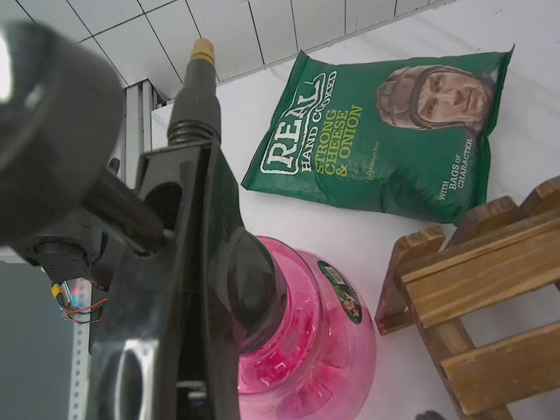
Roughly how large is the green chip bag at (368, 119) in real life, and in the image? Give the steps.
Actual size ≈ 24.0 cm
Edge pixels: (277, 105), (489, 138)
Size in the image = √((489 - 277)² + (138 - 105)²) = 215 px
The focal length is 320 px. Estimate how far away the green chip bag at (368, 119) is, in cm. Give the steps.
Depth = focal length · actual size / size in the image = 320 · 24.0 / 215 = 35.7 cm
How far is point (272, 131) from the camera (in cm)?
40.8
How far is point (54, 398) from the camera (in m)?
0.363
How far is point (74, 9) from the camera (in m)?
0.432
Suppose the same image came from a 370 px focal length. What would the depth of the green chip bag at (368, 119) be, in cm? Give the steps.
Depth = focal length · actual size / size in the image = 370 · 24.0 / 215 = 41.3 cm
